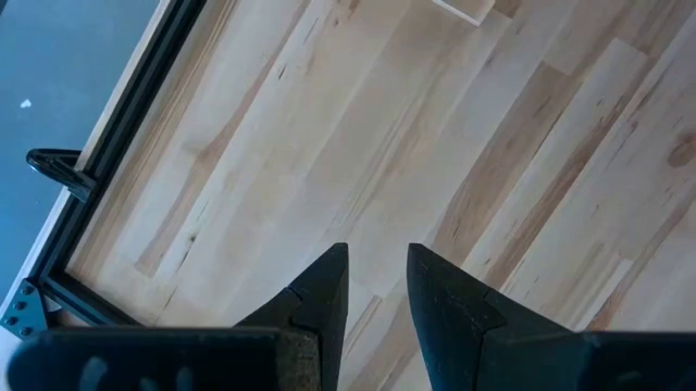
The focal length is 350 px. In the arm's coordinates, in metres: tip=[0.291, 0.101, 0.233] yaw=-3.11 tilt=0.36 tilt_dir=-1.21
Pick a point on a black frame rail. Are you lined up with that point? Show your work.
Black frame rail: at (116, 141)
Where the gripper would land: (392, 215)
Offset right in the image ≈ -0.285 m
Offset up in the image ≈ 0.078 m
Image right, in the arm's axes = (cos(yaw), sin(yaw)) = (cos(-3.11), sin(-3.11)) = (-1.000, -0.032)
Image up, in the arm's axes = (-sin(yaw), cos(yaw)) = (0.032, -1.000)
Move = offset right × image right + offset up × image up = -0.285 × (-1.000, -0.032) + 0.078 × (0.032, -1.000) = (0.287, -0.069) m
Target = tip + move = (0.291, 0.101) + (0.287, -0.069) = (0.578, 0.032) m
Distance to move = √(0.287² + (-0.069)²) = 0.295 m
Lined up (within 0.02 m)? 0.295 ≥ 0.02, so no
